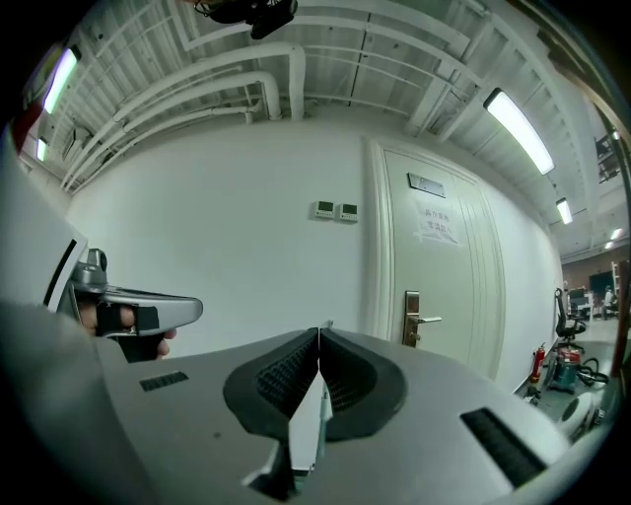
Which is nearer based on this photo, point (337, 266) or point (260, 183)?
point (337, 266)

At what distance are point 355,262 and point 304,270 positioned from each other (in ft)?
0.75

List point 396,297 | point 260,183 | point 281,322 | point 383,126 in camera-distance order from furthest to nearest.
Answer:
1. point 383,126
2. point 260,183
3. point 396,297
4. point 281,322

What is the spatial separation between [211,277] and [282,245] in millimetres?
366

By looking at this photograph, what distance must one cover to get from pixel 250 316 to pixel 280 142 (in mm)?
996

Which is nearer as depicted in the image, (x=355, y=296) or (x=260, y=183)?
(x=355, y=296)

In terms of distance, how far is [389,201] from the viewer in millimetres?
747

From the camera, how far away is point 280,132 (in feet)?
2.73

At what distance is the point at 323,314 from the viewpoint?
23.28 inches

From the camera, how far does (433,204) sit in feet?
2.54

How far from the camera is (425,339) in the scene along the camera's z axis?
0.59 metres

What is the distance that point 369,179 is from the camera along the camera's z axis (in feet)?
2.50

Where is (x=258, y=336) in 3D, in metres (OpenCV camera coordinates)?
(-0.248, 0.349, 0.549)

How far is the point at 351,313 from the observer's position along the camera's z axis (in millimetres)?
600

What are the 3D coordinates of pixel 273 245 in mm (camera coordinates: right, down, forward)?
(-199, -35, 646)

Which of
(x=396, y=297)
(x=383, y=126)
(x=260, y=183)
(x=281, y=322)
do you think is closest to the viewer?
(x=281, y=322)

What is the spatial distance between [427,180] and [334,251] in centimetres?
83.6

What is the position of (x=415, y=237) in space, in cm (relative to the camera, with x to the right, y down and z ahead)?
(51.7, -8.4, 71.1)

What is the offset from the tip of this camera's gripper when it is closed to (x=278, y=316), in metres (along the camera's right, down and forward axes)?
(-0.157, 0.207, 0.471)

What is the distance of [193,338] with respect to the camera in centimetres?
51.9

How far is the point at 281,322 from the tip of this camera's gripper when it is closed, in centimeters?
53.9

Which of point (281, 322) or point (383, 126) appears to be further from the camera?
point (383, 126)

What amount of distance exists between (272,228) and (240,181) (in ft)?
1.17

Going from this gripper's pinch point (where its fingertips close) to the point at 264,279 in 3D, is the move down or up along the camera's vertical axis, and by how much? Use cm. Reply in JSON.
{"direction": "down", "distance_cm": 6.0}

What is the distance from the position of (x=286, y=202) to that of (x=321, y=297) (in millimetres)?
474

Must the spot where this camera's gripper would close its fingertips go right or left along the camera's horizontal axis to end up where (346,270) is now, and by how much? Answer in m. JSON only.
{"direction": "right", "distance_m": 0.130}

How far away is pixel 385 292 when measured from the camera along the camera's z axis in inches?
24.63
